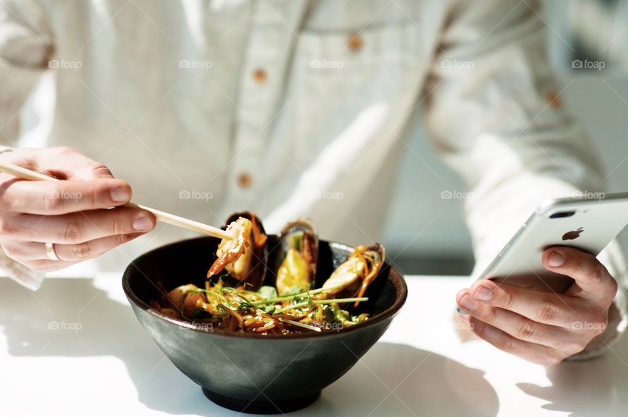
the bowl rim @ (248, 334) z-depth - 51.7cm
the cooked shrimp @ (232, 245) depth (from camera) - 59.7cm
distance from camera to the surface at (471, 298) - 59.4cm
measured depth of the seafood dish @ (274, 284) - 67.1cm
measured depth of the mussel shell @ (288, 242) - 67.0cm
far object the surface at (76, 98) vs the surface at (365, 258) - The surface at (76, 98)
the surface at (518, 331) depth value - 62.0cm
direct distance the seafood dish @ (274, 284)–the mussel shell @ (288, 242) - 3.2cm
